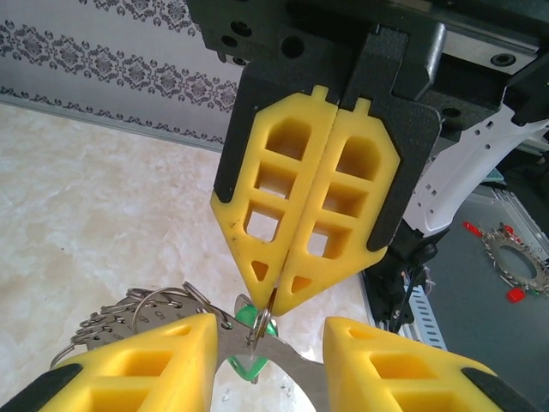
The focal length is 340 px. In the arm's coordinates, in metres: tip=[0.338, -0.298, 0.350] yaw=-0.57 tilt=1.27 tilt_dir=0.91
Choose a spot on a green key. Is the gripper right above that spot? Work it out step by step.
Green key: pixel (249, 368)
Going straight down, the gripper lands at: (252, 360)
Gap right in the picture ≈ 0.003 m
Gap up in the picture ≈ 0.004 m
Picture right, in the arm's axes = (cos(yaw), sin(yaw)) = (cos(-0.57), sin(-0.57)) = (0.842, -0.540)
Picture up, in the arm's axes = (-sin(yaw), cos(yaw)) = (0.540, 0.842)
Move = gap right * picture right + gap up * picture up = 0.003 * (0.842, -0.540) + 0.004 * (0.540, 0.842) = (0.005, 0.002) m
Goal = tip + move = (0.338, -0.298) + (0.005, 0.002) = (0.343, -0.296) m
Length of the move = sqrt(0.005^2 + 0.002^2) = 0.005 m
Lined up (within 0.02 m)? 0.005 < 0.02, so yes
